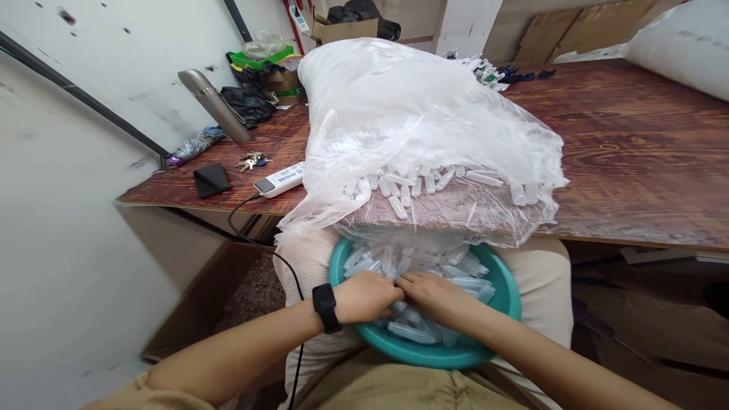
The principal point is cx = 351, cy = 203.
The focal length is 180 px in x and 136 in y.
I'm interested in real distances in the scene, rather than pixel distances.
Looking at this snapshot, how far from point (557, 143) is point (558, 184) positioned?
12.2cm

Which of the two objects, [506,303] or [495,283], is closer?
[506,303]

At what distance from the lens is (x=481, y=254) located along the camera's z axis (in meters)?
0.34

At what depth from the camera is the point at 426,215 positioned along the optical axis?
32.3 cm

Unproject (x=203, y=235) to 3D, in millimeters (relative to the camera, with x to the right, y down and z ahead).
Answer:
(-624, 178, 759)

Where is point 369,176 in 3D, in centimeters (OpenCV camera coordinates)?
(4.4, -8.2, 41.3)

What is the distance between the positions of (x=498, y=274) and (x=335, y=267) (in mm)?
278

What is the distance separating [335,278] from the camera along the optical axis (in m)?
0.30

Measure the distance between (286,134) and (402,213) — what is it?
1.905ft

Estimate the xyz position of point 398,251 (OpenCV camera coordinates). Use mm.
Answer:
(103, 140, 394)

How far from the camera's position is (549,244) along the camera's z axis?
1.049 feet

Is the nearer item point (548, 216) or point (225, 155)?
point (548, 216)

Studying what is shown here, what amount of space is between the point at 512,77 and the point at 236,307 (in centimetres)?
180.8

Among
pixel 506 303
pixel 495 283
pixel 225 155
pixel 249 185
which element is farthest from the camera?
pixel 225 155

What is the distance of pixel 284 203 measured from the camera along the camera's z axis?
0.40 meters

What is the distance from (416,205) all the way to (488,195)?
0.461ft

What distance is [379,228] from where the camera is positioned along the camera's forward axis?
336mm

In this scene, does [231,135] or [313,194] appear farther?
[231,135]

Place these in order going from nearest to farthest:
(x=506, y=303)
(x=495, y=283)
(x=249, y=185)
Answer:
(x=506, y=303) < (x=495, y=283) < (x=249, y=185)

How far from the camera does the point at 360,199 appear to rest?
0.35 m

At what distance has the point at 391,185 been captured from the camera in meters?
0.38

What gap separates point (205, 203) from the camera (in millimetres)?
424

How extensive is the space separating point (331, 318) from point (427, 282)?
6.43 inches
